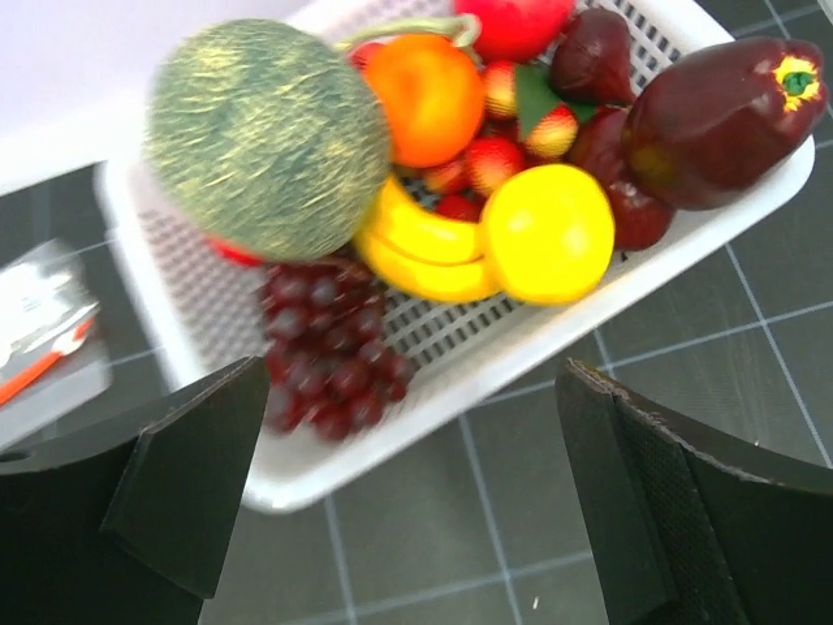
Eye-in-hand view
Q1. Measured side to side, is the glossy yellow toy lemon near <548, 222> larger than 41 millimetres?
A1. yes

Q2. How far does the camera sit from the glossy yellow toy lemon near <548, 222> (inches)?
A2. 10.1

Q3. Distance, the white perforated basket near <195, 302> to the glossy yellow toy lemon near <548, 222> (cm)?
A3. 20.7

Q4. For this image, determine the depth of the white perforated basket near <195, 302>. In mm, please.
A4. 301

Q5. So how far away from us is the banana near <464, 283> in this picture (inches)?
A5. 12.0

